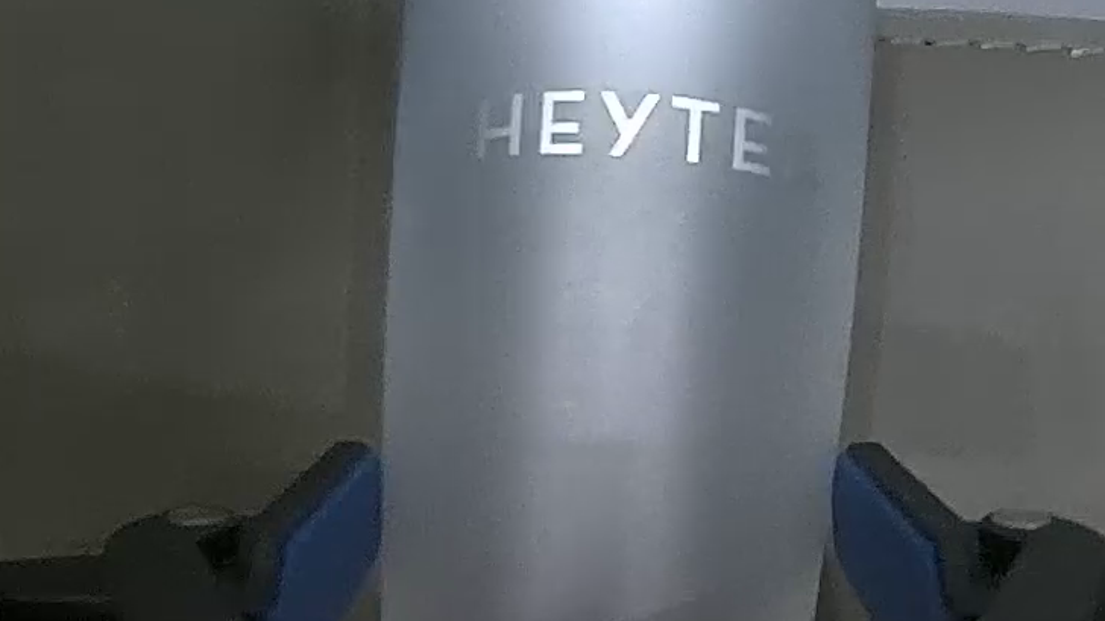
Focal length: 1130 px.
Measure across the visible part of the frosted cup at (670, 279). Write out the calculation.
True size ~ 5.7 cm
Edge pixels: (388, 270), (855, 286)
Apparent size = sqrt((855 - 388)**2 + (286 - 270)**2) = 467 px
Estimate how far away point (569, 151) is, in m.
0.12
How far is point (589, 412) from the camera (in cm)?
12.1
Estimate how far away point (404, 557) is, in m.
0.13
